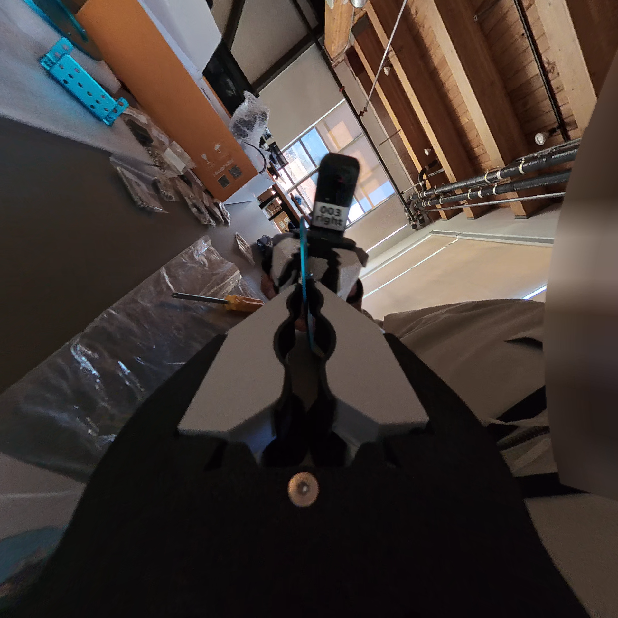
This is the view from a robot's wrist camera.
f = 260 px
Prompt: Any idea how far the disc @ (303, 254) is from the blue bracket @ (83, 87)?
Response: Just about 10.9 in.

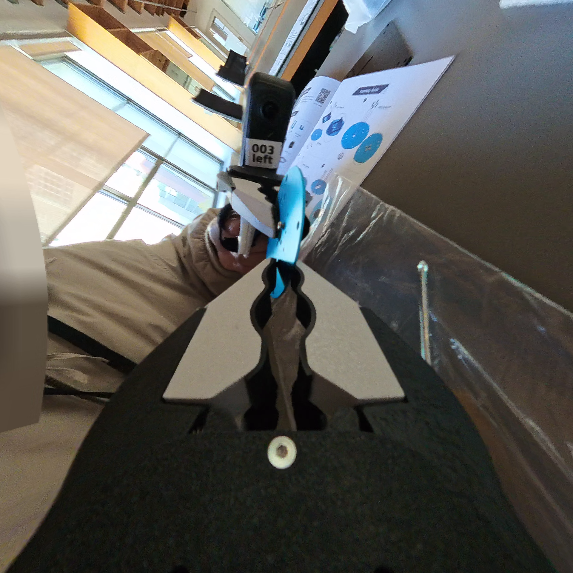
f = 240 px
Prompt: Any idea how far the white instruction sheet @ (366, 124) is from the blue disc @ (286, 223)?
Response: Just about 8.6 in.

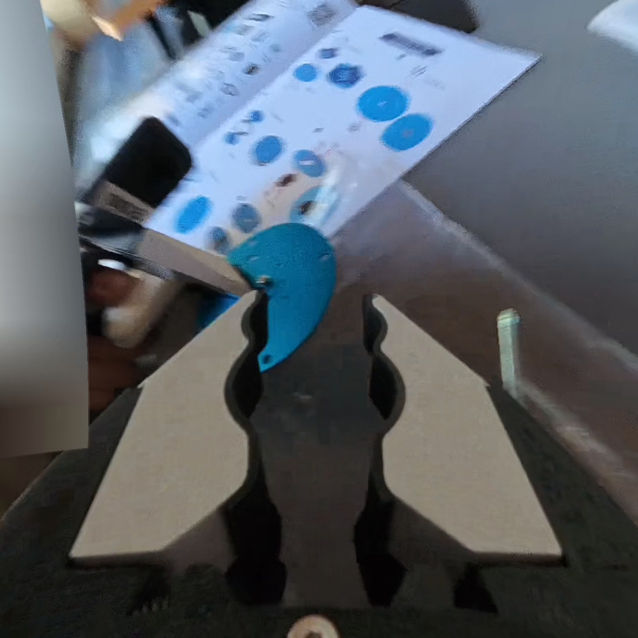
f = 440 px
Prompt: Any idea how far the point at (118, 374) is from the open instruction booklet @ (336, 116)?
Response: Just about 9.7 in.

